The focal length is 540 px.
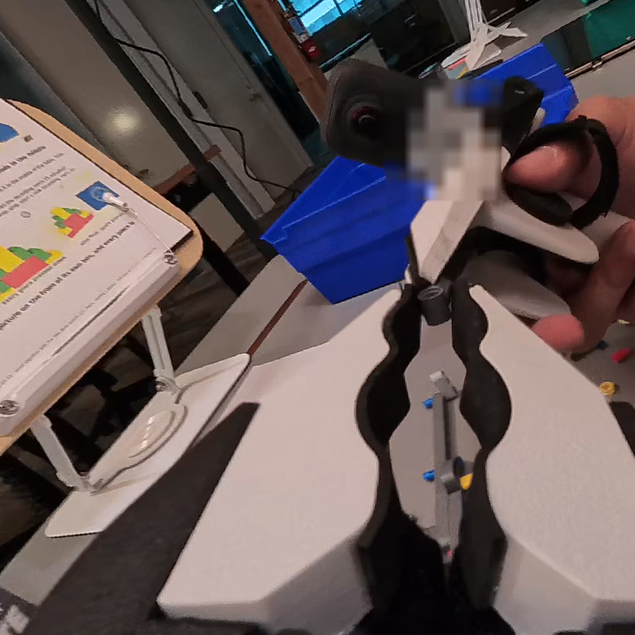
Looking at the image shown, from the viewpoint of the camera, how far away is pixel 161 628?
0.213ft

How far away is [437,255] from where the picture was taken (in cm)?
14.7

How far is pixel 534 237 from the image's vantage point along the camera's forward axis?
0.165 metres

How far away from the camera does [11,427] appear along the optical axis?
450 mm
